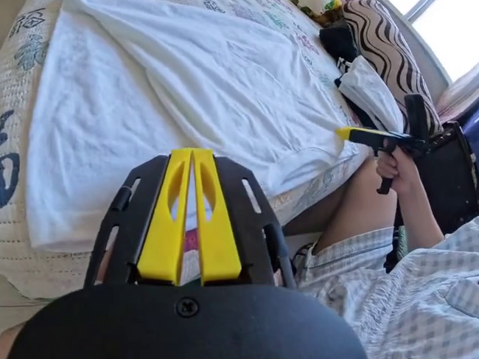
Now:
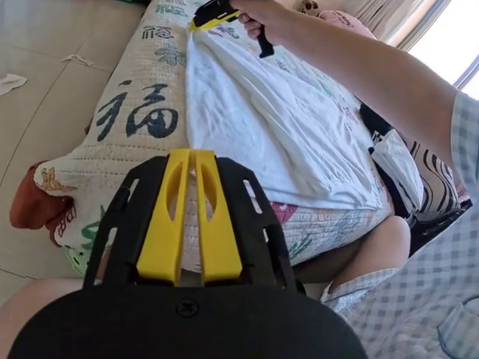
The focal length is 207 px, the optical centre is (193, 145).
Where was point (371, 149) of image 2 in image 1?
[337, 81]
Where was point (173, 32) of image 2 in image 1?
[46, 13]
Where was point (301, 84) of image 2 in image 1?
[238, 22]
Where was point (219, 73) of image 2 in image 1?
[97, 51]
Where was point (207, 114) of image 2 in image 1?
[58, 141]
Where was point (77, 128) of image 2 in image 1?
hidden
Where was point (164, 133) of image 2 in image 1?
[3, 196]
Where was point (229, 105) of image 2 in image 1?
[103, 104]
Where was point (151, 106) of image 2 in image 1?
out of view
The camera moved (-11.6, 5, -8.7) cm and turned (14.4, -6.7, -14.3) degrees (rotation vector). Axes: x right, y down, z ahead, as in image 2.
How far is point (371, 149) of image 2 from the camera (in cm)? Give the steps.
Same point in image 1: (337, 81)
Lens distortion: too large to triangulate
Estimated depth: about 64.8 cm
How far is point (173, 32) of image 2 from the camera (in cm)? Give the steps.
Same point in image 1: (46, 13)
Lens distortion: too large to triangulate
Estimated depth: about 41.9 cm
